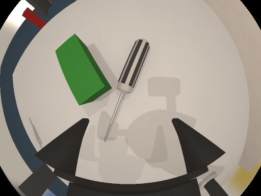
Question: Along the gripper's forward direction, how far do the fingertips have left to the block in cm? Roughly is fine. Don't use digits.
Answer: Two centimetres.

Question: What's the straight-line gap from fingertip to the screwdriver in cm? Roughly is fine. Don't use digits.
Answer: Six centimetres.

Question: Is the block left or right of the gripper, and by how much in cm? Roughly is fine. Don't use digits.
Answer: Left five centimetres.

